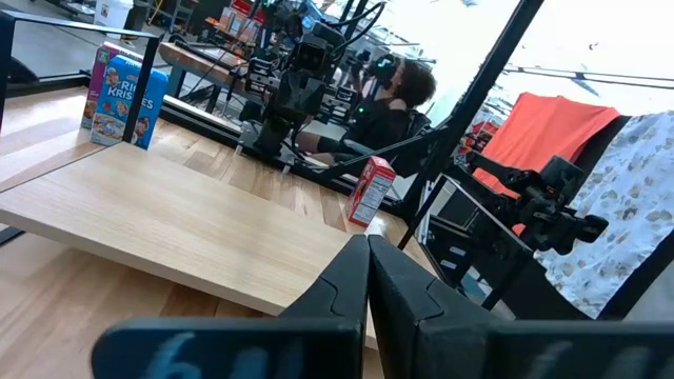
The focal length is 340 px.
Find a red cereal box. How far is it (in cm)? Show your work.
Location: (377, 175)
Edge pixels: (357, 185), (382, 198)
Apparent size = sqrt((382 - 357)**2 + (198 - 185)**2) = 28 px
Real size ~ 5.6 cm
Distance from the camera = focal length * real size / apparent size = 340 * 5.6 / 28 = 68.0 cm
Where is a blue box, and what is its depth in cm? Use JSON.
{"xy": [122, 68], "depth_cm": 45.6}
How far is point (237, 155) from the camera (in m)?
0.707
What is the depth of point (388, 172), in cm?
64.2
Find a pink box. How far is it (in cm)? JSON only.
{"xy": [108, 51], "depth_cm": 47.6}
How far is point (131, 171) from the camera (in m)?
0.378
